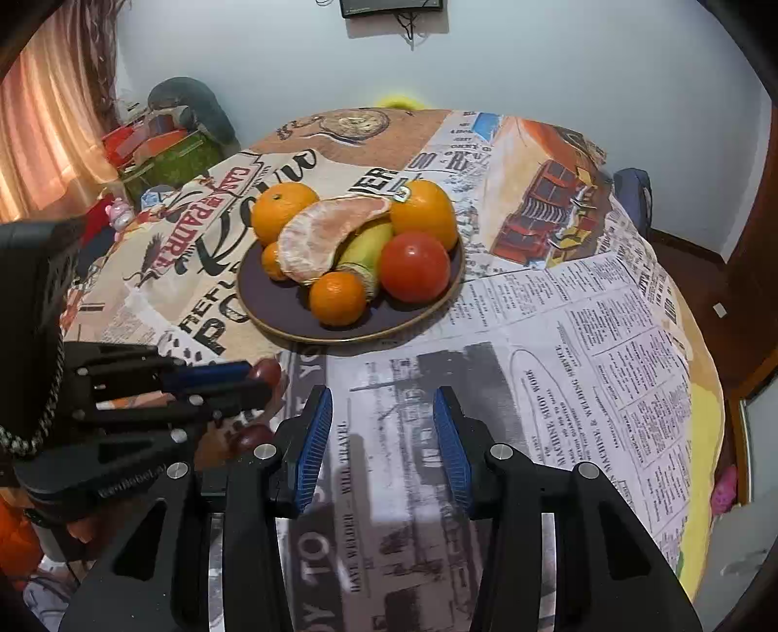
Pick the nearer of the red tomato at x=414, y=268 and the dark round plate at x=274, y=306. red tomato
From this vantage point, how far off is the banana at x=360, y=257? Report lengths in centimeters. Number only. 21.0
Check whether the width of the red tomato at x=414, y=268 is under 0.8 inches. no
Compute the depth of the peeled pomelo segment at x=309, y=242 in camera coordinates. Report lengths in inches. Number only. 7.9
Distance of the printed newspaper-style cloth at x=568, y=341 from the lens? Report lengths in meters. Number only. 0.187
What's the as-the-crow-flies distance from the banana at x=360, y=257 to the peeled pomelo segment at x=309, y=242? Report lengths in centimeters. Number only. 3.8
